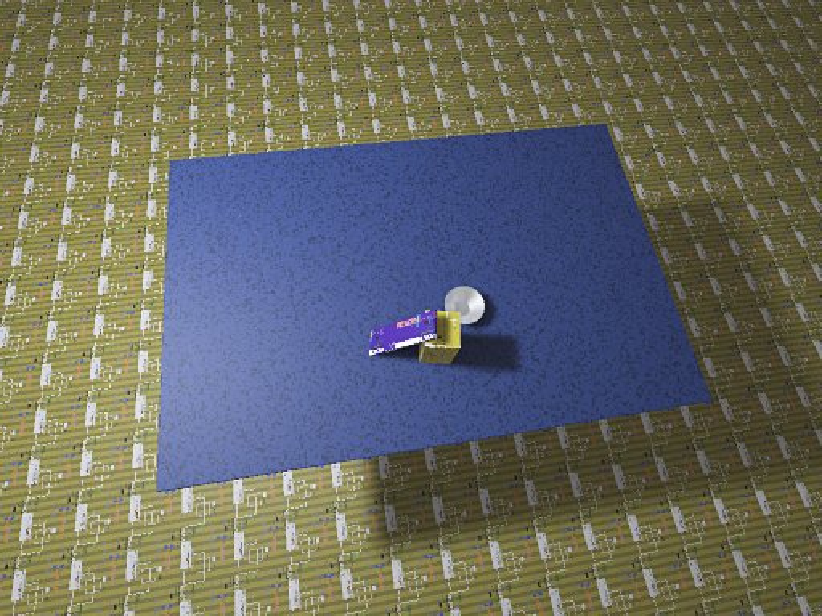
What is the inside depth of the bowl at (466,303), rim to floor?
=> 27 mm
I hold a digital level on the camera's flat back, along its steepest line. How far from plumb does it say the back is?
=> 70 deg
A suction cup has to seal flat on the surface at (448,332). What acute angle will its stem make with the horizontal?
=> 90 deg
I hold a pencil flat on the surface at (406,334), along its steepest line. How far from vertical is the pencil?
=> 37 deg
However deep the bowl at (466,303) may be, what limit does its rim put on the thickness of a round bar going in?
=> 85 mm
